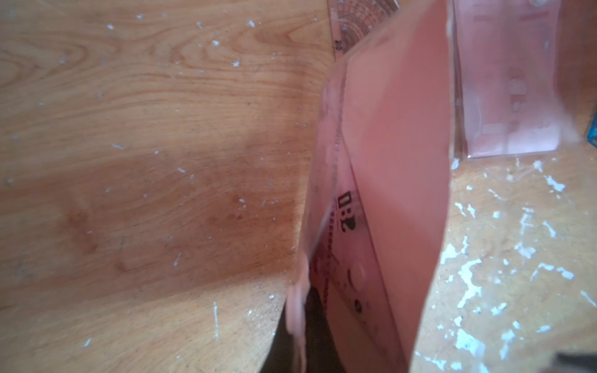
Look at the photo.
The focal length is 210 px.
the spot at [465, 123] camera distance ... 15.7cm
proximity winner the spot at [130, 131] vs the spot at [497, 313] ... the spot at [130, 131]
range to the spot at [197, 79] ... 13.6cm
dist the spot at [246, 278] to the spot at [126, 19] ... 17.3cm
